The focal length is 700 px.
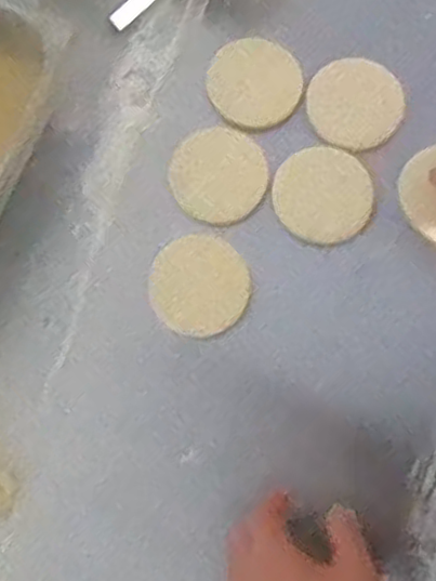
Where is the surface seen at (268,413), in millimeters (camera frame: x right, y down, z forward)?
(47, 112, 672)

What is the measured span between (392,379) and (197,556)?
235 millimetres

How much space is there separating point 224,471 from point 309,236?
23.1 centimetres

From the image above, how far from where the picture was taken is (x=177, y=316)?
2.168 ft

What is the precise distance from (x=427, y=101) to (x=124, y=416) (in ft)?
1.464

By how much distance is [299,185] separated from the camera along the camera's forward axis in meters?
0.683

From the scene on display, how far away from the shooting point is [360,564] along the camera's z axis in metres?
0.502

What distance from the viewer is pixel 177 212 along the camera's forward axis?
68.5 centimetres

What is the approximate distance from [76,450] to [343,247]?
1.025ft

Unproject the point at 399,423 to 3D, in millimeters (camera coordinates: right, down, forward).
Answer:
(167, 120, 663)

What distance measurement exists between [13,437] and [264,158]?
351 mm

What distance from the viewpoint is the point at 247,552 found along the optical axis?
1.681ft

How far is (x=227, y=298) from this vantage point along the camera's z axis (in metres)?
0.671

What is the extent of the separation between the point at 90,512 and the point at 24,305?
0.644 ft

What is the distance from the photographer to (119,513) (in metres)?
0.659

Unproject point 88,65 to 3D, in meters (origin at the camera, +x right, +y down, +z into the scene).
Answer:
(-0.130, -0.225, 0.681)

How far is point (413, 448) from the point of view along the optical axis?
0.658 meters

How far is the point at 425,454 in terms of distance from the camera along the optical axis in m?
0.658
